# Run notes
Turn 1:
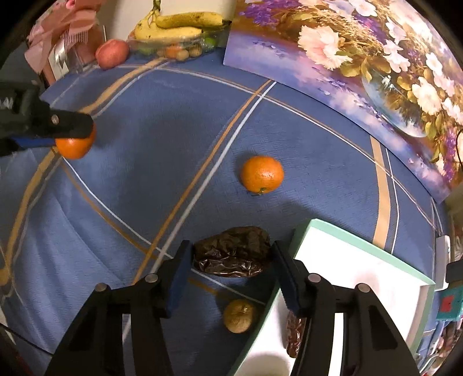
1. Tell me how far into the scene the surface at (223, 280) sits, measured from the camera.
12.8 cm
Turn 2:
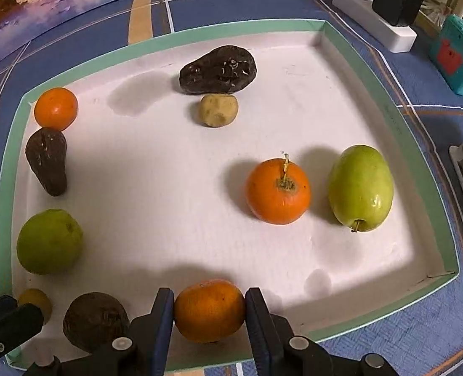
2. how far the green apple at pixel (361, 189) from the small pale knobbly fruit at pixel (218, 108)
9.5 cm
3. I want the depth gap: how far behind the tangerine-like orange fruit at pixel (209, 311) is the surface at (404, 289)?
2.9 cm
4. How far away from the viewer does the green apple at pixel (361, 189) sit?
11.9 cm
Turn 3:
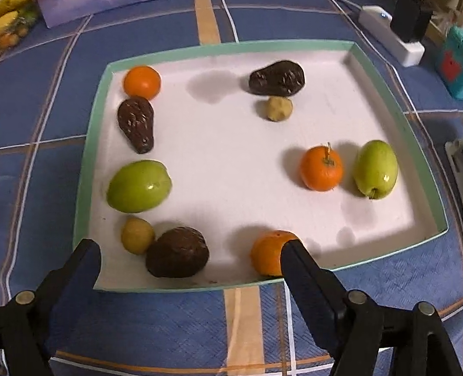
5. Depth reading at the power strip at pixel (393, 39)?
28.8 cm
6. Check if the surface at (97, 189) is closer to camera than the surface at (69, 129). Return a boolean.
true
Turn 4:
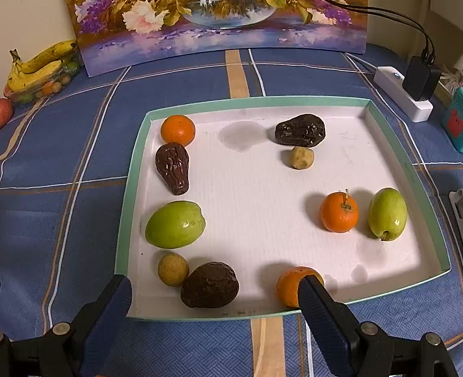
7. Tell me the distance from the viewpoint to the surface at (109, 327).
7.2 cm
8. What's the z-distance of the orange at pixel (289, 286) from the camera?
16.6 cm
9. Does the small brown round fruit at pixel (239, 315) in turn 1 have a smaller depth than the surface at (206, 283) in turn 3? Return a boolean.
true
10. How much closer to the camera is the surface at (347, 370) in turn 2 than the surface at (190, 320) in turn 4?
9.3 cm
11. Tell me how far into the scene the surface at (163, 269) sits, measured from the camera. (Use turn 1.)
8.1 cm
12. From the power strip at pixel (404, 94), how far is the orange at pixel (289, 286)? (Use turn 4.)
34.8 cm
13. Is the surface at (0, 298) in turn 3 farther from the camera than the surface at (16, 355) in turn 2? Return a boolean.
true
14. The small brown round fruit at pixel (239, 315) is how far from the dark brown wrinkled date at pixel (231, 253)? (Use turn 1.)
4.6 cm
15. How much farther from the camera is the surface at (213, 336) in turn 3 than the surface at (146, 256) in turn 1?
3.8 cm
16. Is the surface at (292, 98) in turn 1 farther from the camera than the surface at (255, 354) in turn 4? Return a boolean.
true
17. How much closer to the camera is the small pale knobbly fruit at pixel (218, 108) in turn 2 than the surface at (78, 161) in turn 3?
6.9 cm
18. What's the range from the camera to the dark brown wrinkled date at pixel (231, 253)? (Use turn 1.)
11.3 cm
